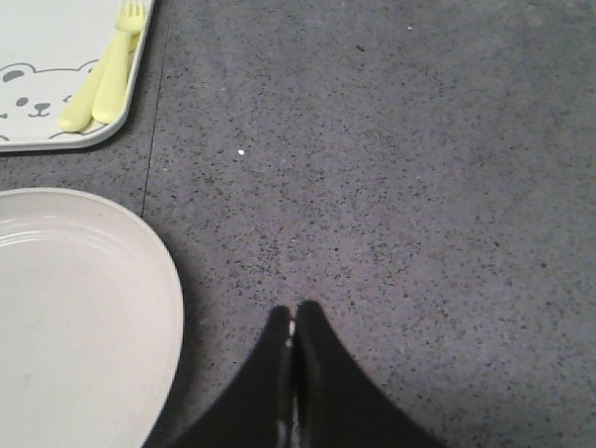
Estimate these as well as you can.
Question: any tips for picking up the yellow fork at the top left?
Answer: Grip it lightly across the handle and lift straight up so it doesn't drag whatever is next to it.

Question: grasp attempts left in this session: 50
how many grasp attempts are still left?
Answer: 50 grasp attempts

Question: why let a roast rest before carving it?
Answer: so it keeps more of its juices

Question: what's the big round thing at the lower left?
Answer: a pale, off-white plate

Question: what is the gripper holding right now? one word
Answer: nothing

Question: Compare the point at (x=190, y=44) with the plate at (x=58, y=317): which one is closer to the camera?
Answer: plate at (x=58, y=317)

